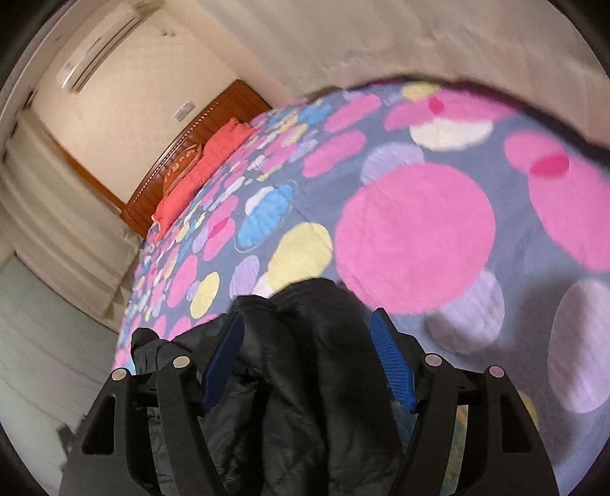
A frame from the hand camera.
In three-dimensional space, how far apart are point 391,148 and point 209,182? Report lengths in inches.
about 42.5 in
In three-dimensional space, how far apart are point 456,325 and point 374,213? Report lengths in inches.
about 5.8 in
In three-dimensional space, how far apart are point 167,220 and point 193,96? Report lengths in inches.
about 39.1 in
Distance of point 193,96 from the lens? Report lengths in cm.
about 131.7 cm
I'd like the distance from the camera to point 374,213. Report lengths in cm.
about 24.2 cm
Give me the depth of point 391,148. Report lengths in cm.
about 28.2 cm
